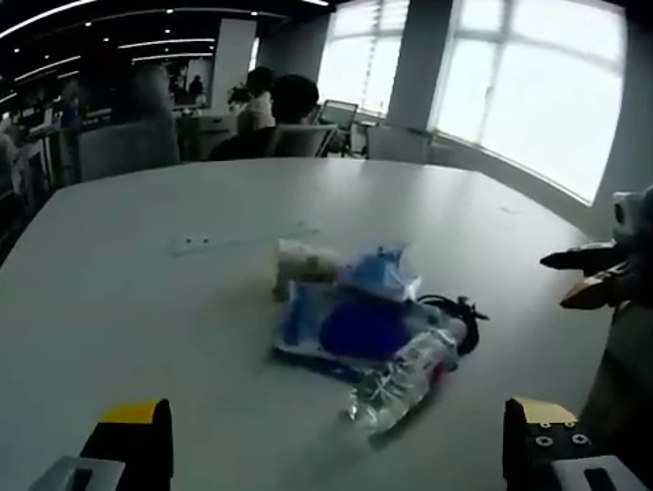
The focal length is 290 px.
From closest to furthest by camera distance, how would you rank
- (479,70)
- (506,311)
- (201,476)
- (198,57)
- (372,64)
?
(201,476)
(506,311)
(479,70)
(372,64)
(198,57)

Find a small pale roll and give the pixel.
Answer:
[295,262]

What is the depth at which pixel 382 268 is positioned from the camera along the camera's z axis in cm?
38.4

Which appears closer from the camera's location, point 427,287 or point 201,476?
point 201,476

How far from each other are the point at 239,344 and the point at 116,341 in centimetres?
18.6

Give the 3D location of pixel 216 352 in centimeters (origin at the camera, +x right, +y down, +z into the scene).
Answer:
(-14.0, 12.9, 32.3)

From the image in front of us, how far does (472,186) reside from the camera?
1062mm

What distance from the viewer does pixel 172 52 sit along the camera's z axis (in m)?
4.14

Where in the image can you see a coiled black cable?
(461,313)

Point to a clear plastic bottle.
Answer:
(405, 379)

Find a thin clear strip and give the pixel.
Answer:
[222, 242]

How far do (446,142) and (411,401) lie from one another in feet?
9.26

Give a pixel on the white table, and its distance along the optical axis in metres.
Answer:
[134,318], 0.349 metres

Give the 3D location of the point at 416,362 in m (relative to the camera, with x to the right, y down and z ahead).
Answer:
(0.090, 0.118, 0.267)

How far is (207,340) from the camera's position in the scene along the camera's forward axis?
338mm

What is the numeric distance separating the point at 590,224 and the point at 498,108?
1.28m

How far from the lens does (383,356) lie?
1.070 ft

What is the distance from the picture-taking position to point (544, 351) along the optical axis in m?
0.34

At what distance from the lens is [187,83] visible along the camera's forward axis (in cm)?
462.7

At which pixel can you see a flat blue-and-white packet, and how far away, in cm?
(340, 328), 35.5 cm

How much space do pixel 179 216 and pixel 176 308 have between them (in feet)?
1.02

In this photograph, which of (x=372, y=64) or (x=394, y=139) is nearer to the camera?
(x=394, y=139)

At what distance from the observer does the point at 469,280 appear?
49.6cm
